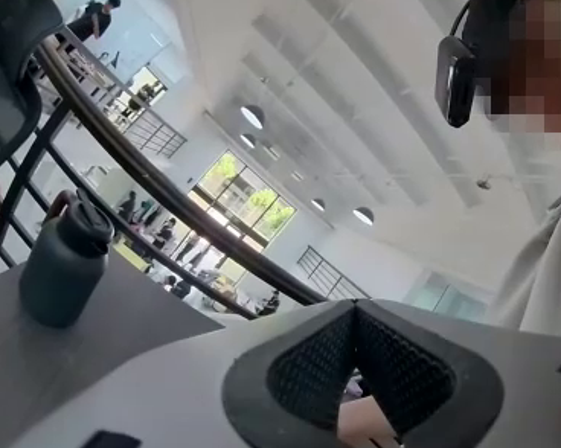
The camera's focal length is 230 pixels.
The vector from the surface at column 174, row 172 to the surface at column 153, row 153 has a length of 42 in.
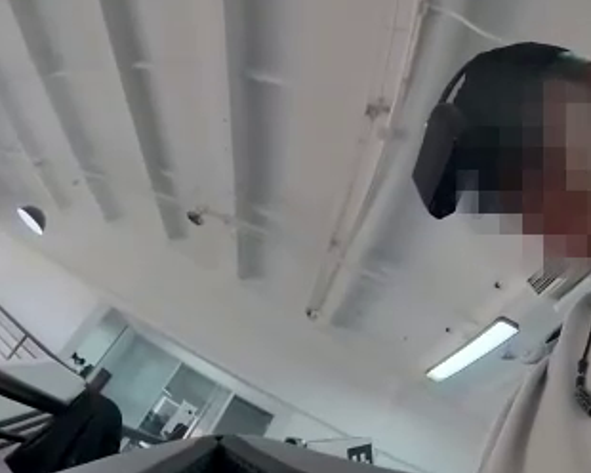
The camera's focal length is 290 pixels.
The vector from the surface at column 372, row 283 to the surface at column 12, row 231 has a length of 258 in.
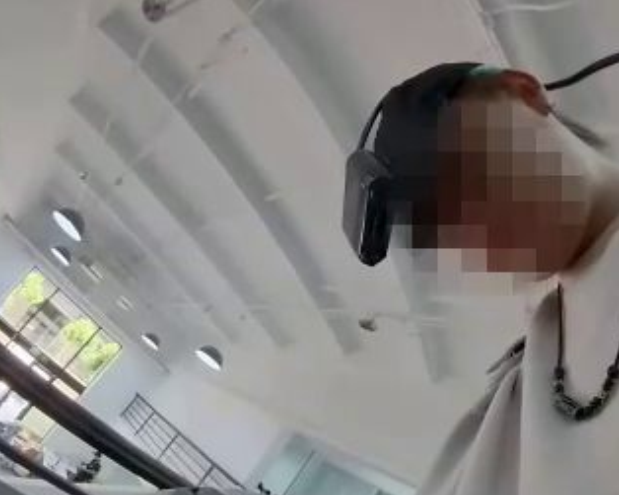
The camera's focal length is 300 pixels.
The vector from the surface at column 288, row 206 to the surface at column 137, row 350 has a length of 217 in.
